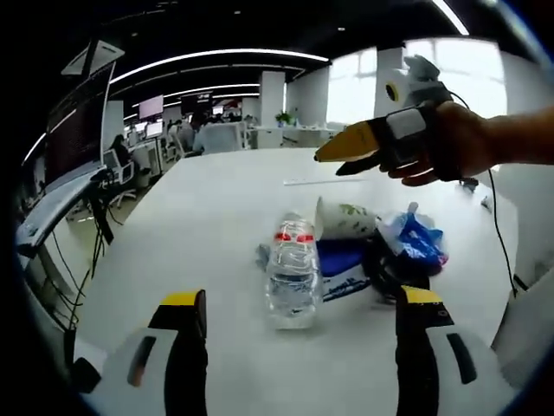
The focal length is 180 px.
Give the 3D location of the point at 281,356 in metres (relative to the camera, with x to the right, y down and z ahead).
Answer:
(-0.012, 0.136, 0.136)

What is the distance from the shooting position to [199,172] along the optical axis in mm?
627

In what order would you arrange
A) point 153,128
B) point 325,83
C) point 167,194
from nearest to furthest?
1. point 167,194
2. point 153,128
3. point 325,83

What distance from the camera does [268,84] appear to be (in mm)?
4570

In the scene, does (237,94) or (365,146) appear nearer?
(365,146)

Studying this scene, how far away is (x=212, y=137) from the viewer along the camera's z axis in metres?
1.868

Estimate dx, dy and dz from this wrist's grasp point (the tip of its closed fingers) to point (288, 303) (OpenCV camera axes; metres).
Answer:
(-0.004, 0.049, 0.062)

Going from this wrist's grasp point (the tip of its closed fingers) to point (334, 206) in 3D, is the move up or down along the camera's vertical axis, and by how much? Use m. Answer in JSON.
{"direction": "up", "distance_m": 0.060}

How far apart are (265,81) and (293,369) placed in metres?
6.104

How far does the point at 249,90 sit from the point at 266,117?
1416mm

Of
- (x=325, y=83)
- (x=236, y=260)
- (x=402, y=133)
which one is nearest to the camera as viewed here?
(x=402, y=133)

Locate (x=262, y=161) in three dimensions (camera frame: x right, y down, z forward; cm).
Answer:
(-13.7, -22.2, 75.2)

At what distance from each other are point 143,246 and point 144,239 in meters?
0.022

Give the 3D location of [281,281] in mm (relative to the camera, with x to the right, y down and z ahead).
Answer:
(-13, 69, 179)

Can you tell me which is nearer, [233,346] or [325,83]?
[233,346]

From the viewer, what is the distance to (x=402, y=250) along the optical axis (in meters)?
0.204

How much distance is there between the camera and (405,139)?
0.381 ft

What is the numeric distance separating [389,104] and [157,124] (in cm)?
401.1

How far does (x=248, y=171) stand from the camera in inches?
24.55

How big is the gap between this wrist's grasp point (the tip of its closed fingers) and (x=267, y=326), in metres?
0.084

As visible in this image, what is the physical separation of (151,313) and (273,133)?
129.48 inches

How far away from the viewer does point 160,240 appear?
0.269 meters

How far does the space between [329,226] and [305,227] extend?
0.117 ft

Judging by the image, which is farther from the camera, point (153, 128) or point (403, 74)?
point (153, 128)

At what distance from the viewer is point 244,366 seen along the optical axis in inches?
4.81

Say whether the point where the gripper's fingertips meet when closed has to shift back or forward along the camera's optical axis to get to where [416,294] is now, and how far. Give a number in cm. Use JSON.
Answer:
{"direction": "back", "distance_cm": 4.5}

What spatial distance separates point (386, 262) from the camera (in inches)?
9.17
